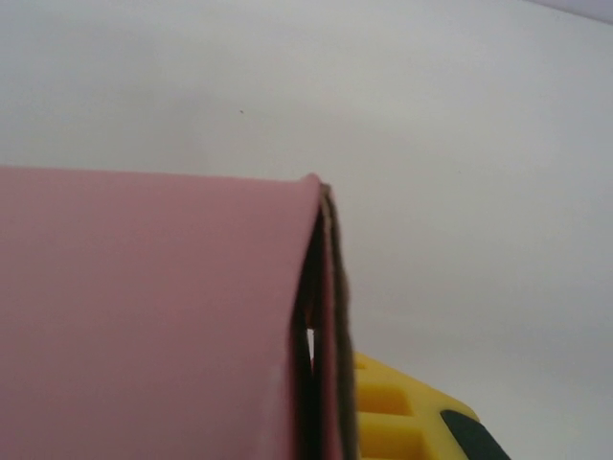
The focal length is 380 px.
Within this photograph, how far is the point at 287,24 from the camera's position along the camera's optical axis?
1.064 feet

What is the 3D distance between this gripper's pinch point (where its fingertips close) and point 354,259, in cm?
16.7

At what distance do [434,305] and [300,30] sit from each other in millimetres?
254

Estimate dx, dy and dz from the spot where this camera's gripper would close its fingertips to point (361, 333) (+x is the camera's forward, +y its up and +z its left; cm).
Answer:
(14.5, -3.1, -3.3)

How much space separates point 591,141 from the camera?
0.332 meters

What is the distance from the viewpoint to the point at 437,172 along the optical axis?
294mm

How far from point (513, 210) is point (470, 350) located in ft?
0.389

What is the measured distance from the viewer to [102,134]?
0.848 feet

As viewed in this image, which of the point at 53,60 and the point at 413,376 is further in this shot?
the point at 53,60

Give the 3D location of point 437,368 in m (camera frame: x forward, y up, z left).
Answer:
(0.239, -0.089, -0.083)

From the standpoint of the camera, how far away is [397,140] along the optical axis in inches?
11.76

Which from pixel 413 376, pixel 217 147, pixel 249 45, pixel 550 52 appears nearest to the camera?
pixel 413 376

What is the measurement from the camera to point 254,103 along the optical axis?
28.8 centimetres

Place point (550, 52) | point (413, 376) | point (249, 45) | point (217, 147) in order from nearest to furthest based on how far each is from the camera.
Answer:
point (413, 376) → point (217, 147) → point (249, 45) → point (550, 52)

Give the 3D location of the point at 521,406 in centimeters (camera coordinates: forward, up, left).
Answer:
(23.9, -11.4, -13.7)

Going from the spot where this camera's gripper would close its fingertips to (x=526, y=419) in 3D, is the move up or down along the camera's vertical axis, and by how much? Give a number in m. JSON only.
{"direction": "down", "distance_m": 0.086}

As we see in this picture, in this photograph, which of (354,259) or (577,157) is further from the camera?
(577,157)

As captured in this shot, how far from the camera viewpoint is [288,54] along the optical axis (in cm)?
31.2

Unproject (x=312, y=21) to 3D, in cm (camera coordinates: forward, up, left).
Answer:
(33.1, 18.5, -0.4)

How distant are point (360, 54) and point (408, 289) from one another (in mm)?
208

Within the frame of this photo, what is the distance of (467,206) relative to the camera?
287 millimetres

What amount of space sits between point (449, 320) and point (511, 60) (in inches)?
10.43

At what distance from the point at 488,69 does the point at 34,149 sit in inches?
14.80

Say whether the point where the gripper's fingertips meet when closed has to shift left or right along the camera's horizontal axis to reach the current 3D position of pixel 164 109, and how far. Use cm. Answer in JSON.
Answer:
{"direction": "left", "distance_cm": 10.7}

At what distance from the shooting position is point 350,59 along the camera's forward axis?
32.1 centimetres

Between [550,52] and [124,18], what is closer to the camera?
[124,18]

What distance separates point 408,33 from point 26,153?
32.5 cm
